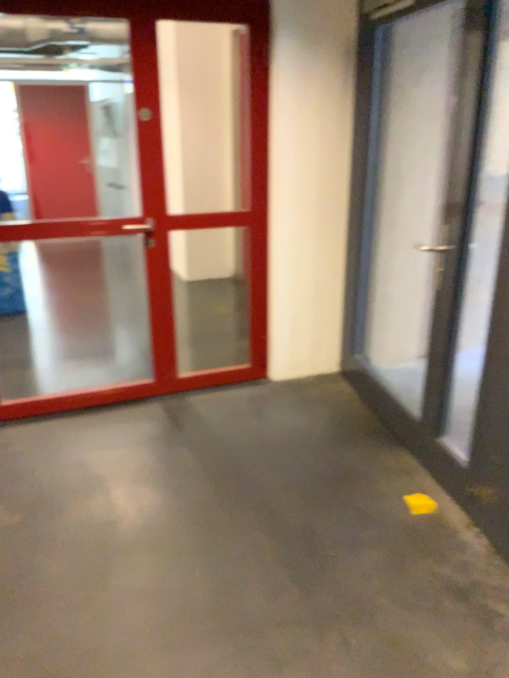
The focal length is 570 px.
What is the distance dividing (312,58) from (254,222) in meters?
0.94

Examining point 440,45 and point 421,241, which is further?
point 421,241

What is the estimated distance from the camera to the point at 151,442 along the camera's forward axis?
297cm

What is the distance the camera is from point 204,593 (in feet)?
6.64

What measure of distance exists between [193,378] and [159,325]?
0.44 meters

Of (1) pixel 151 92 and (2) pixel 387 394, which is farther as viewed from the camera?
(2) pixel 387 394

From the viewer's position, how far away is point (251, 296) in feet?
11.6

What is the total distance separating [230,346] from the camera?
433 centimetres

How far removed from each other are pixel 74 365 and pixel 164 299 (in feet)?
3.36

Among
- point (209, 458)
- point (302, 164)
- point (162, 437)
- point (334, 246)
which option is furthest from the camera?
point (334, 246)

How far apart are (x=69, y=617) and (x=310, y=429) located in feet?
5.12

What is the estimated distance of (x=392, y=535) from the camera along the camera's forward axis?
2295 mm

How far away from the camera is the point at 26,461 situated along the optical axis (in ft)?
9.27

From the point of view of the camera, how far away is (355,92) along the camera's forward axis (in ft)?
10.5

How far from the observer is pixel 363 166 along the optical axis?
3295 millimetres

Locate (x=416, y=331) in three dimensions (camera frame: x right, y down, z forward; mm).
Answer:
(1080, -3, 3795)

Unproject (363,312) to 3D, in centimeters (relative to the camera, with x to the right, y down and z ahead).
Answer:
(69, -12, 359)

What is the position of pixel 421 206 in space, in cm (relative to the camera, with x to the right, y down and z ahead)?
(103, -77, 351)

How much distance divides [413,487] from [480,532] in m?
0.35

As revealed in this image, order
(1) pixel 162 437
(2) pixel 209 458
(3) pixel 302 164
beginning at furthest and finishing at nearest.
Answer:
1. (3) pixel 302 164
2. (1) pixel 162 437
3. (2) pixel 209 458

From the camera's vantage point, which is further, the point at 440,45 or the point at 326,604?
the point at 440,45

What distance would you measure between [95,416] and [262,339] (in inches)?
44.0

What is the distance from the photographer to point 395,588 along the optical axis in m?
2.05
